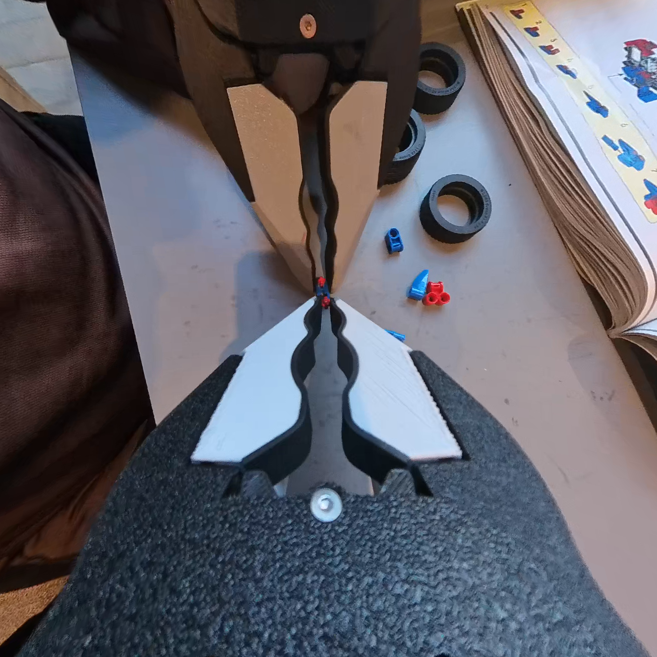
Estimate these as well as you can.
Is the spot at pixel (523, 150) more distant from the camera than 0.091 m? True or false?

true

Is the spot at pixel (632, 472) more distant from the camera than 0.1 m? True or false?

true

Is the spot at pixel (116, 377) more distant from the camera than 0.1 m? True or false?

true

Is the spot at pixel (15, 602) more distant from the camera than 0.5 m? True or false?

true

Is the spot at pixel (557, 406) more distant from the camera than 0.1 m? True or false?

true

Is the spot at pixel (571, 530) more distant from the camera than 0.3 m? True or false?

false

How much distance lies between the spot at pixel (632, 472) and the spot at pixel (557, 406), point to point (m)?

approximately 0.063 m

